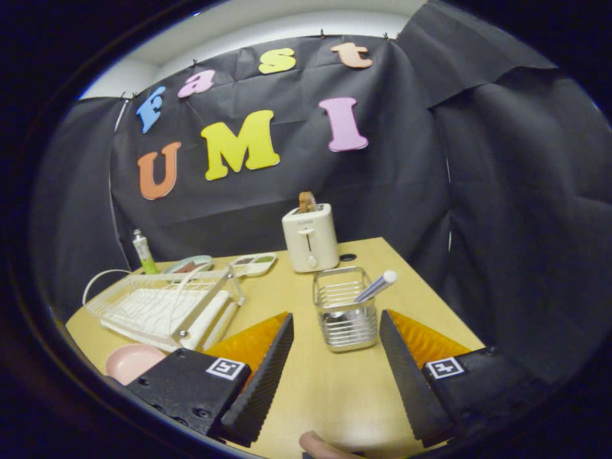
1. Not the pixel distance, the real one: how far is the small tray at [252, 263] from the white toaster at [310, 236]? Use inches. Reply in plain English.
It's about 10.1 inches.
2. Not the pixel distance, the real one: how far is point [356, 308] from point [381, 160]? Use inches. Reply in plain English.
It's about 29.0 inches.
3. Not the pixel distance, the real one: how far is point [303, 104] from point [340, 190]? Use inches. Reply in plain English.
It's about 18.6 inches.
4. Not the pixel distance, the real one: how far is point [420, 212] from point [451, 223]? Use inches. Reply in plain English.
It's about 6.7 inches.
5. Farther one, the small tray at [252, 263] or the white toaster at [310, 236]? Reply in plain English.
The small tray is further away.
6. What's the distance to point [381, 160] from the camera position? Use inches. Reply in plain English.
The camera is 29.8 inches from point [381, 160].
7. What's the depth of point [340, 190] in this frame? Use inches. Reply in plain English.
It's about 31.4 inches away.
